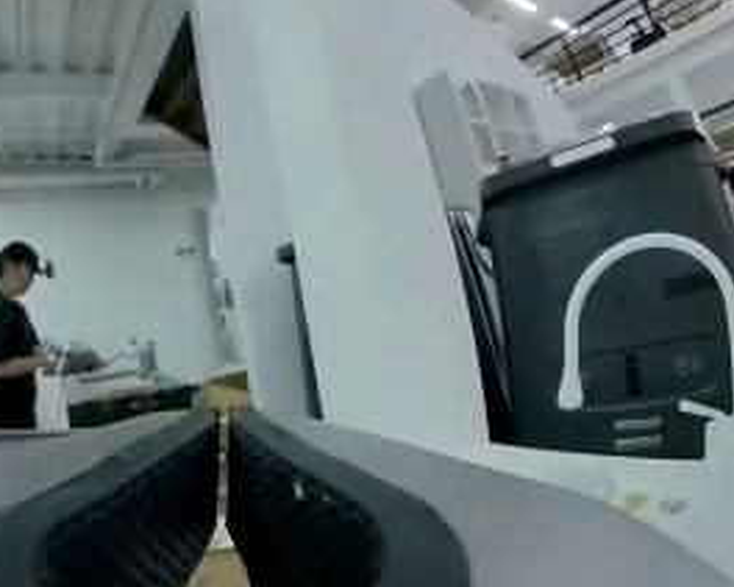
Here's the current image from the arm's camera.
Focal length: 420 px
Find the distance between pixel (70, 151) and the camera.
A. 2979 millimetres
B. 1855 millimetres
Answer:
A
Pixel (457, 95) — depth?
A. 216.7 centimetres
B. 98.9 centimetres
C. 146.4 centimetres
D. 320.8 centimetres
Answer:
A
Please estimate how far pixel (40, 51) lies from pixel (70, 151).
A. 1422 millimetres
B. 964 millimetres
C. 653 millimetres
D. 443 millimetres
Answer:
A
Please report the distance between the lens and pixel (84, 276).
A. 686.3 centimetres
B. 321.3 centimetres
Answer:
B
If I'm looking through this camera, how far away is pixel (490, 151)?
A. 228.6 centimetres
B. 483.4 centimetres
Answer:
A
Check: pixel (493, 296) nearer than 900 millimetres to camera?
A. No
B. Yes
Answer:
A
